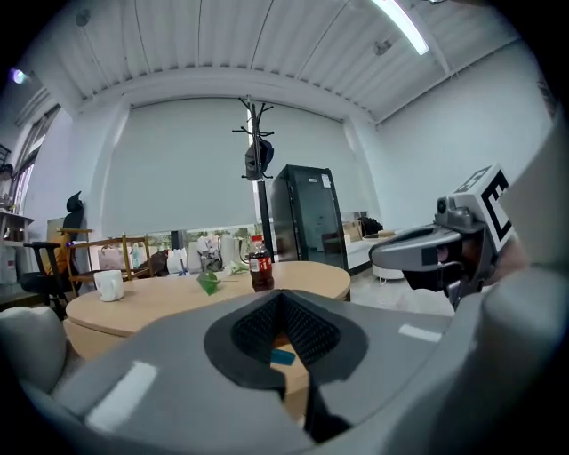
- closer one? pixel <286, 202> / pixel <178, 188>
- Pixel <286, 202>.
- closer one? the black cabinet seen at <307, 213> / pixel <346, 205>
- The black cabinet seen at <307, 213>.
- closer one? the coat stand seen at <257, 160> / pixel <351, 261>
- The coat stand seen at <257, 160>.
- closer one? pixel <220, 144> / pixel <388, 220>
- Pixel <220, 144>.
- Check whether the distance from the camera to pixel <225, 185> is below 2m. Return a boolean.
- True
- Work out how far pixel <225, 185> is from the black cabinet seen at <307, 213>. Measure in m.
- 0.93m.
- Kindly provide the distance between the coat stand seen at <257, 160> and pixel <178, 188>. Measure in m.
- 0.90m.
